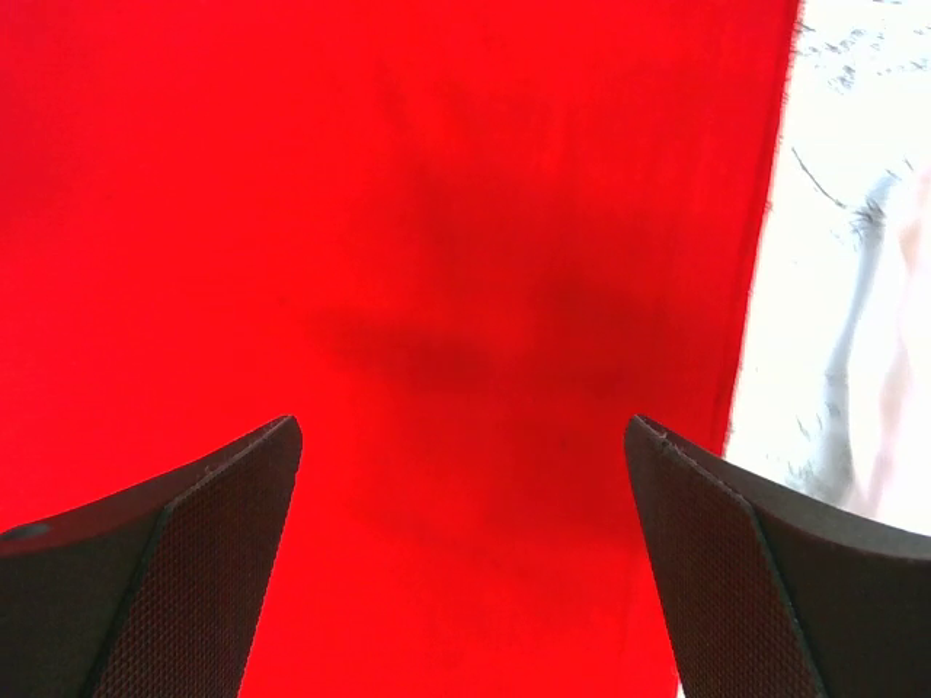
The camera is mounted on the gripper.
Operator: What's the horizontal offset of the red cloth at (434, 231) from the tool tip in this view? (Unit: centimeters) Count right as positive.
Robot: -1.1
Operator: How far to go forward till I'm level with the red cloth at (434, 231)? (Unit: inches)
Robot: 3.5
